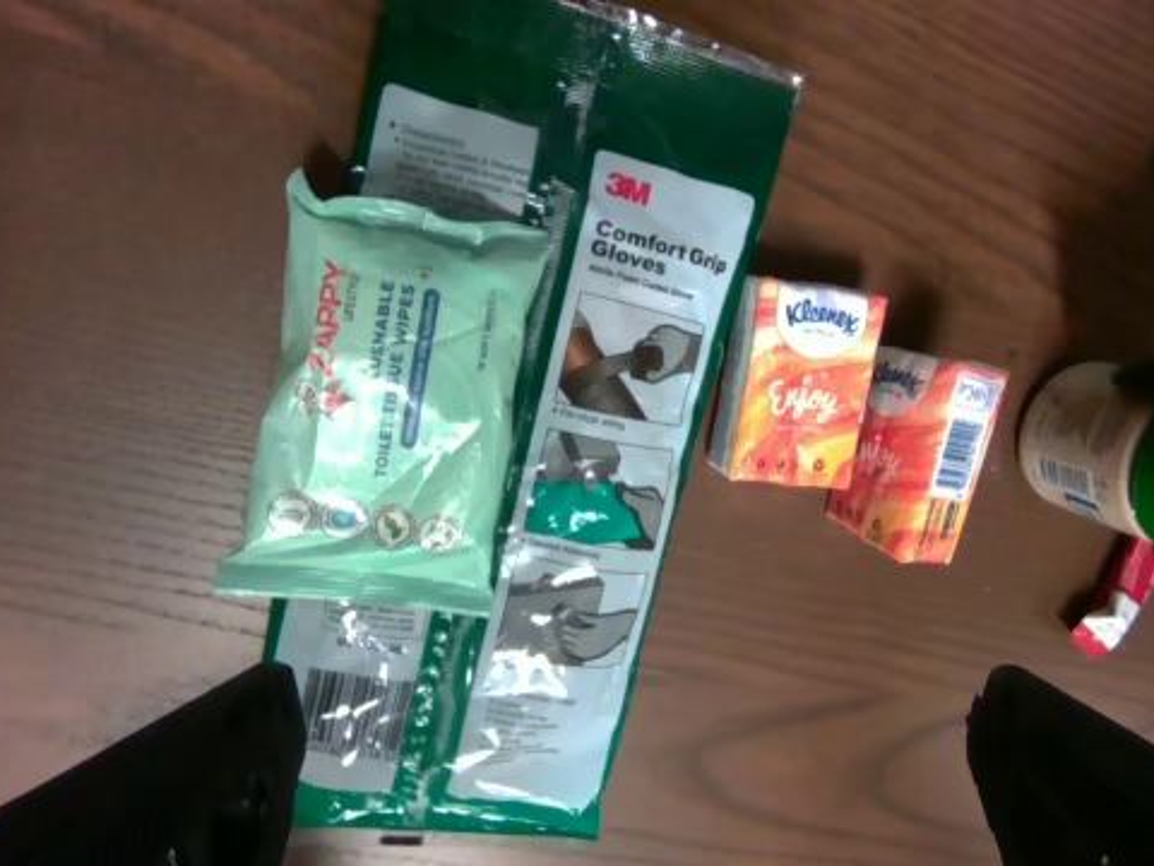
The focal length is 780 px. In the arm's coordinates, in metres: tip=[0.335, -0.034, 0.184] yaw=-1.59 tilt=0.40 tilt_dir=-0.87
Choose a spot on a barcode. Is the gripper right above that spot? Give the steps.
Barcode: at (354, 706)
Going straight down, the gripper lands at: (473, 442)
Error right in the picture ≈ -0.042 m
Error up in the picture ≈ -0.097 m
Picture right, in the arm's axes = (cos(yaw), sin(yaw)) = (cos(-1.59), sin(-1.59)) = (-0.019, -1.000)
Picture up, in the arm's axes = (-sin(yaw), cos(yaw)) = (1.000, -0.019)
Move = error right · picture right + error up · picture up = -0.042 · (-0.019, -1.000) + (-0.097) · (1.000, -0.019) = (-0.096, 0.044) m
Goal = tip + move = (0.335, -0.034) + (-0.096, 0.044) = (0.239, 0.010) m
Length of the move = √((-0.096)² + 0.044²) = 0.106 m
Lined up (within 0.02 m)? 0.106 ≥ 0.02, so no
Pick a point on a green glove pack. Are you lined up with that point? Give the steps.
Green glove pack: at (563, 119)
Going straight down, the gripper lands at: (473, 442)
Error right in the picture ≈ 0.033 m
Error up in the picture ≈ 0.103 m
Picture right, in the arm's axes = (cos(yaw), sin(yaw)) = (cos(-1.59), sin(-1.59)) = (-0.019, -1.000)
Picture up, in the arm's axes = (-sin(yaw), cos(yaw)) = (1.000, -0.019)
Move = error right · picture right + error up · picture up = 0.033 · (-0.019, -1.000) + 0.103 · (1.000, -0.019) = (0.102, -0.035) m
Goal = tip + move = (0.335, -0.034) + (0.102, -0.035) = (0.437, -0.069) m
Length of the move = √(0.102² + (-0.035)²) = 0.108 m
Lined up (within 0.02 m)? 0.108 ≥ 0.02, so no
